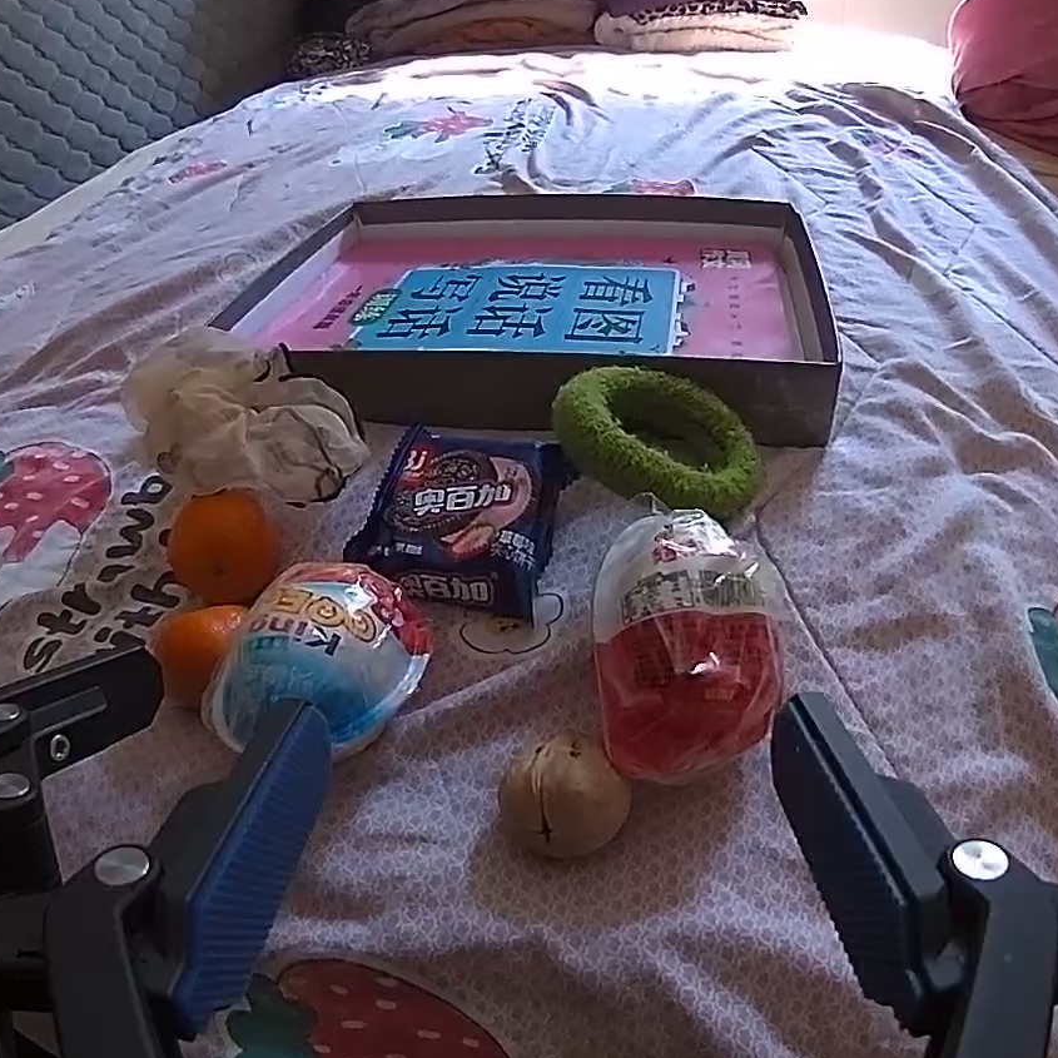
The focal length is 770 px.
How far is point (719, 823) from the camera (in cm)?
18.7
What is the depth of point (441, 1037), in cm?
14.9
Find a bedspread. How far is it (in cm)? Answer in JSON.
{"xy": [1047, 594], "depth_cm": 22.6}
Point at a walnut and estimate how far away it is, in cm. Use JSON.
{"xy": [566, 803], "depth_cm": 17.0}
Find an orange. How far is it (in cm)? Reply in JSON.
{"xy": [219, 542], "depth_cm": 24.5}
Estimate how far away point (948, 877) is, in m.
0.07
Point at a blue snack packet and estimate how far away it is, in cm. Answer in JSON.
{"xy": [462, 520], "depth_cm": 24.6}
